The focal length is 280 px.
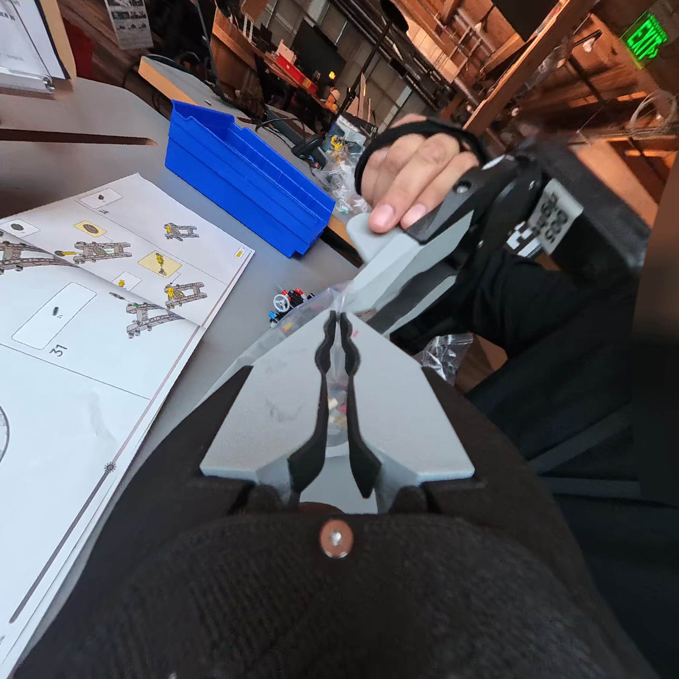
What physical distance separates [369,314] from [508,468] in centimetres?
14.9

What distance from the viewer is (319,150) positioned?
2.923 feet

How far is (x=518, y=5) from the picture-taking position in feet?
8.733

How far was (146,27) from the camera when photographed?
234.0 centimetres

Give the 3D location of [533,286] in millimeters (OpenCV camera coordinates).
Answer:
(273, -74, 400)

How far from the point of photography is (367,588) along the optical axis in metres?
0.044

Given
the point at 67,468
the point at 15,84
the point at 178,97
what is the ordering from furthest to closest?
the point at 178,97 > the point at 15,84 > the point at 67,468

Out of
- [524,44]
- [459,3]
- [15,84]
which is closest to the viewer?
[15,84]

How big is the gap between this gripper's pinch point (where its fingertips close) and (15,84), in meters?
0.415

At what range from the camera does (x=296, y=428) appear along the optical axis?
0.243ft

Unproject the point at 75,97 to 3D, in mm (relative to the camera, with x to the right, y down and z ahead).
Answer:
(-437, -401, 472)

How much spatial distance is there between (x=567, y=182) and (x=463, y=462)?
0.193m

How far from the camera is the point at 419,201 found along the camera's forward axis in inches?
7.09

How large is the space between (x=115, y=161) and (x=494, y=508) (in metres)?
0.595

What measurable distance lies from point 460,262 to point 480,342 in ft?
11.978

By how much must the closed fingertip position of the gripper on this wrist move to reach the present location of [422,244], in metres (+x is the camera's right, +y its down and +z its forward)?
(0.046, -0.037, 0.003)

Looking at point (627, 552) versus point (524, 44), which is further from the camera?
point (524, 44)

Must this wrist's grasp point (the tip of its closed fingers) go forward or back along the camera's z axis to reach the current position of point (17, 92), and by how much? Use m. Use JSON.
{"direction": "forward", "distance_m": 0.140}

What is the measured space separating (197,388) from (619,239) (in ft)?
1.054

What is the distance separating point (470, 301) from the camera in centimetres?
45.1

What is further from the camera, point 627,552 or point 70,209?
point 70,209

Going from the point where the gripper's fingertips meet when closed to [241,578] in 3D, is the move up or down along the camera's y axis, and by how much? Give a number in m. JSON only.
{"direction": "down", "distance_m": 0.053}

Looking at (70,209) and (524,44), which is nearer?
(70,209)

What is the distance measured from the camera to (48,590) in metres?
0.144

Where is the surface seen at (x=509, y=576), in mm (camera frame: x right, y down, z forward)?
(27, 38, 45)

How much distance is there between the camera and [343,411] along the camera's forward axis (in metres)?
0.204

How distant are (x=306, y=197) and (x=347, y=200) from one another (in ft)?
0.612
